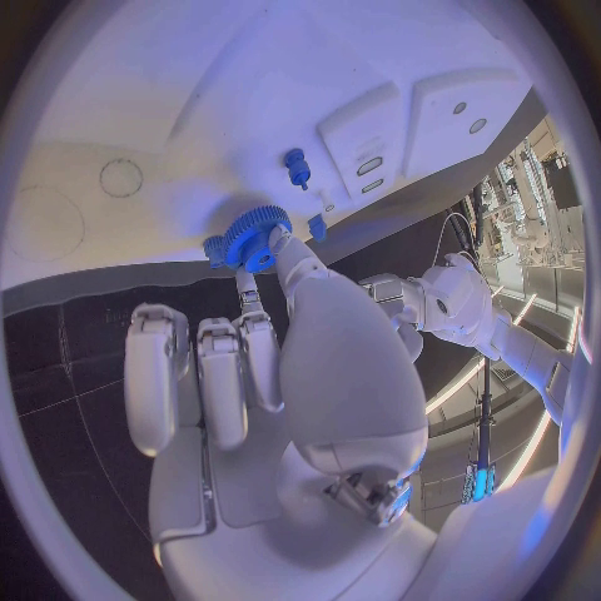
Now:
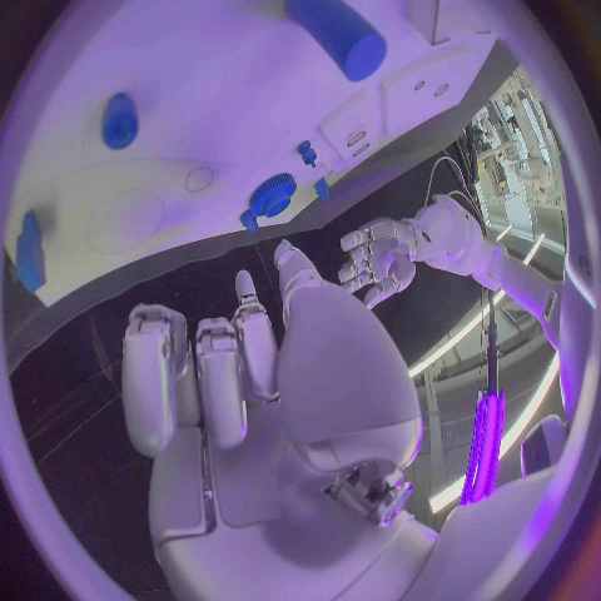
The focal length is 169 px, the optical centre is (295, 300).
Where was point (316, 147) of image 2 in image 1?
[311, 161]
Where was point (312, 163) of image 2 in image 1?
[303, 184]
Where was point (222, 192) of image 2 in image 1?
[167, 205]
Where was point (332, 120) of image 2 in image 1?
[340, 121]
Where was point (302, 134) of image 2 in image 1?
[295, 136]
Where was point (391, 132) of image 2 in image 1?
[411, 171]
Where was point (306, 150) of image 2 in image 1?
[295, 162]
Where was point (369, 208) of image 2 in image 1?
[369, 259]
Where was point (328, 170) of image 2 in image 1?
[327, 204]
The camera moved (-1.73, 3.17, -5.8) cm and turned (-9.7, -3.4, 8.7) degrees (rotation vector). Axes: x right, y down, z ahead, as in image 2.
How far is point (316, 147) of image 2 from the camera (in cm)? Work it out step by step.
Same point in image 1: (311, 161)
Lens distortion: too large to triangulate
Depth by eye ≈ 15.3 cm
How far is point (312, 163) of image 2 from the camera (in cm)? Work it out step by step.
Same point in image 1: (303, 184)
Lens distortion: too large to triangulate
Depth by eye ≈ 14.6 cm
